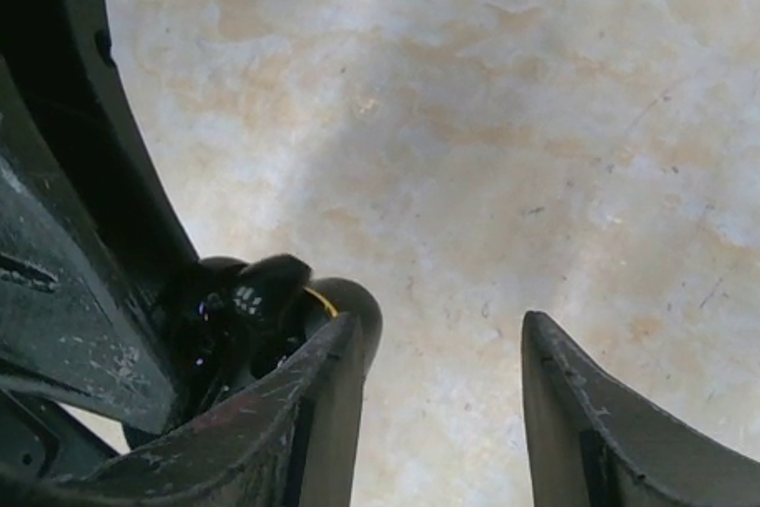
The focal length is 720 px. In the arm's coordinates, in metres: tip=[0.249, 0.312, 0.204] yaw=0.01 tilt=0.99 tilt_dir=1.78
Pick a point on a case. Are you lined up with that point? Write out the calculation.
Case: pixel (246, 305)
Where the gripper would land if lowered straight down: (563, 307)
Gap right in the picture ≈ -0.039 m
Gap up in the picture ≈ 0.003 m
Picture right, in the arm's axes = (cos(yaw), sin(yaw)) = (cos(0.01), sin(0.01)) = (1.000, 0.010)
Picture up, in the arm's axes = (-sin(yaw), cos(yaw)) = (-0.010, 1.000)
Move = gap right · picture right + gap up · picture up = -0.039 · (1.000, 0.010) + 0.003 · (-0.010, 1.000) = (-0.039, 0.003) m
New position = tip + move = (0.249, 0.312) + (-0.039, 0.003) = (0.210, 0.315) m
Length of the move = √((-0.039)² + 0.003²) = 0.039 m
Lined up (within 0.02 m)? 0.039 ≥ 0.02, so no
